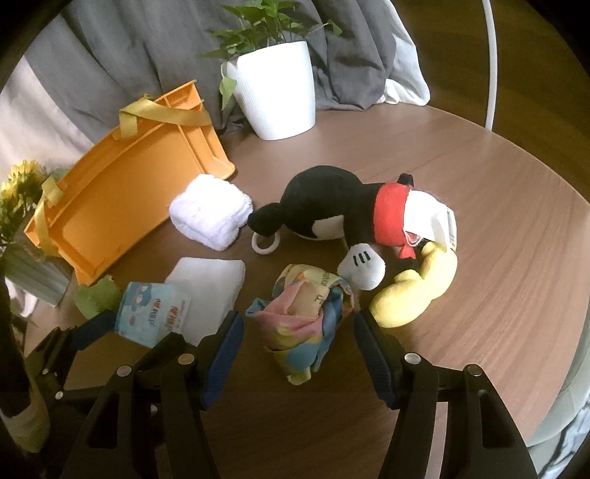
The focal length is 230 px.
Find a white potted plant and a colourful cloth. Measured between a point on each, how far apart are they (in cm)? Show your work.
White potted plant: at (267, 73), depth ≈ 23.2 cm
Colourful cloth: at (299, 321), depth ≈ 10.5 cm
Offset across the image ≈ 27.7 cm
Depth offset = 23.2 - 10.5 = 12.7 cm
Distance = √(offset across the image² + depth offset²) = √(27.7² + 12.7²) = 30.5 cm
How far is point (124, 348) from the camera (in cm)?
15.4
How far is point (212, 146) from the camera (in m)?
0.249
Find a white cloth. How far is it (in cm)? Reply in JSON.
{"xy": [210, 213], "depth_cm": 17.8}
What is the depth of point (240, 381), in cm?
12.4
